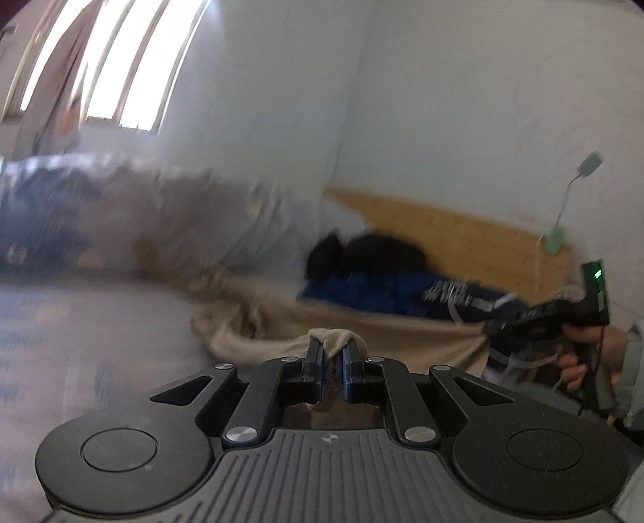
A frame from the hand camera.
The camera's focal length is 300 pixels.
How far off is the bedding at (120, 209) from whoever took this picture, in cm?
Roughly 58.4 cm.
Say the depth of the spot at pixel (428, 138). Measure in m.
1.277 m.
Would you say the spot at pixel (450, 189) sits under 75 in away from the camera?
yes
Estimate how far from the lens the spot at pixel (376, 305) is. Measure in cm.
It's about 83.3 cm away.
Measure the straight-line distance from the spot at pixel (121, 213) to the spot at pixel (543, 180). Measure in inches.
About 53.5 in, straight-line.
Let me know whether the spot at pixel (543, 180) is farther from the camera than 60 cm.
yes
